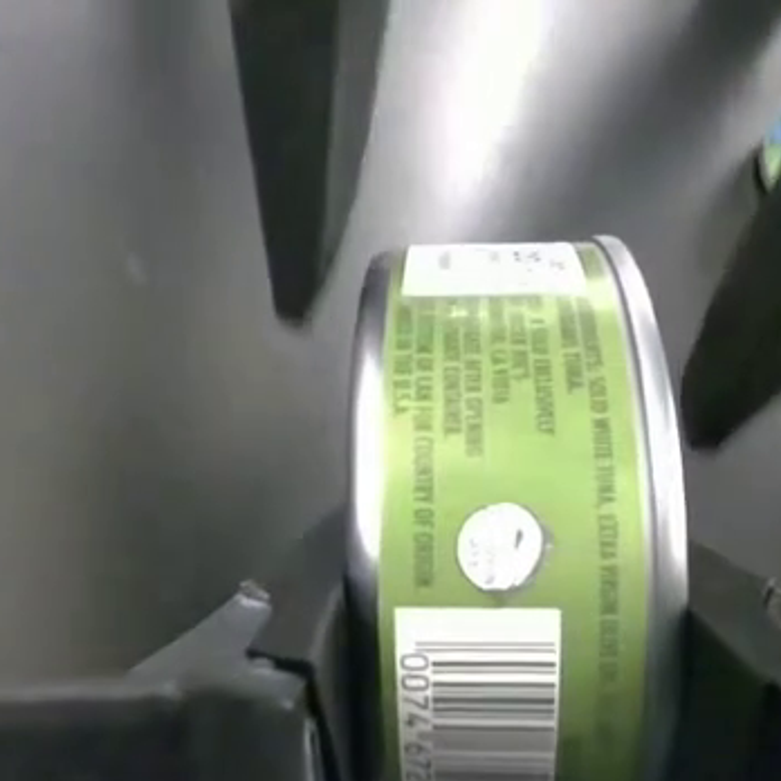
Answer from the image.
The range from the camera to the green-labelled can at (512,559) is 70 mm.
